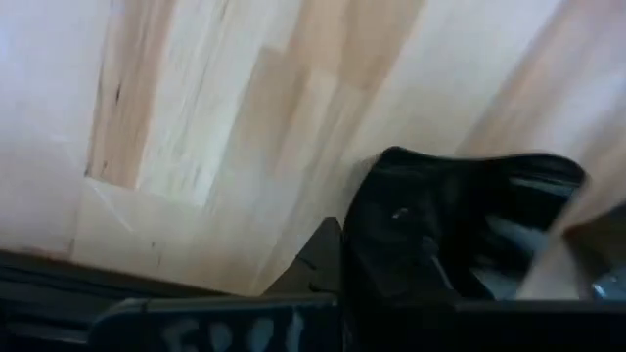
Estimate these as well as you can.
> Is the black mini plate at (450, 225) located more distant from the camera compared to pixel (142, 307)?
Yes
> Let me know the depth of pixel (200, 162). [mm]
It's roughly 116 mm from the lens.
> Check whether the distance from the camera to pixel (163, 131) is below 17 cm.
Yes
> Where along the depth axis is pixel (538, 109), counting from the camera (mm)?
Looks like 123 mm.
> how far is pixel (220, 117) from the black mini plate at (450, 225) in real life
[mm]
They're about 103 mm apart.
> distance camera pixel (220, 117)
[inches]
Its depth is about 4.3 in.
